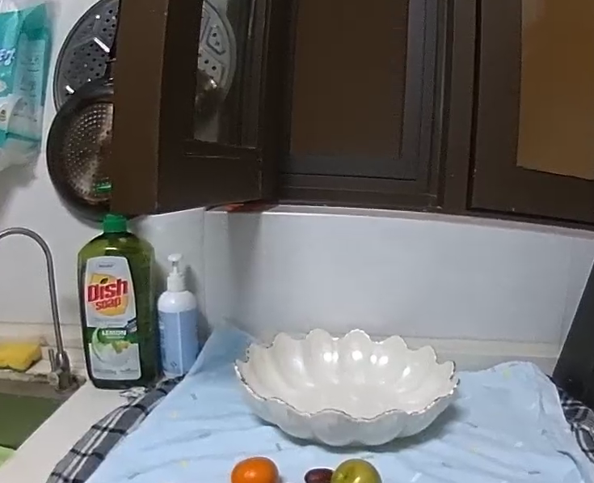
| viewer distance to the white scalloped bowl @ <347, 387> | 68 centimetres |
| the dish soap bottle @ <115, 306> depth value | 66 centimetres |
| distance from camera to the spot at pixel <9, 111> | 69 centimetres |
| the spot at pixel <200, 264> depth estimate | 76 centimetres |
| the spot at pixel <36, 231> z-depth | 78 centimetres |
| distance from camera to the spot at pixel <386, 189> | 88 centimetres |
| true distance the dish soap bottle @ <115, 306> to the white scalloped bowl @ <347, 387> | 35 centimetres |
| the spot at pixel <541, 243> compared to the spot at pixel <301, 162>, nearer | the spot at pixel <541, 243> |
